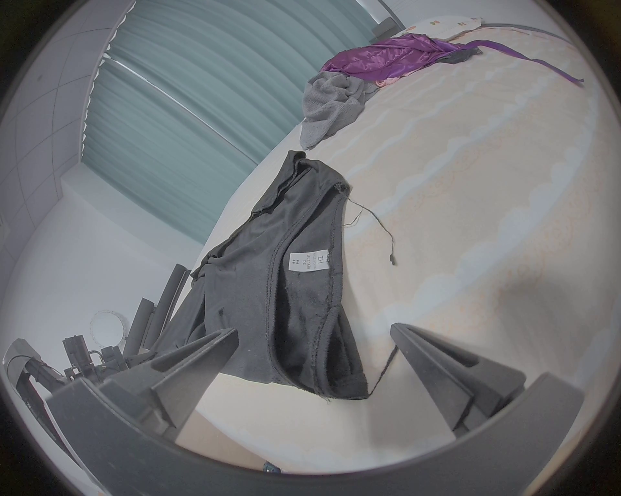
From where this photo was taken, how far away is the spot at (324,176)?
20.3 cm
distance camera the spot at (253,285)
18.4 cm
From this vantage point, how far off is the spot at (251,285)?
18.8 cm
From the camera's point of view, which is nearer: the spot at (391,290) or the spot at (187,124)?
the spot at (391,290)
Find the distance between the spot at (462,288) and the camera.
6.2 cm
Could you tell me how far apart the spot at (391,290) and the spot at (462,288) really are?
3.8 cm
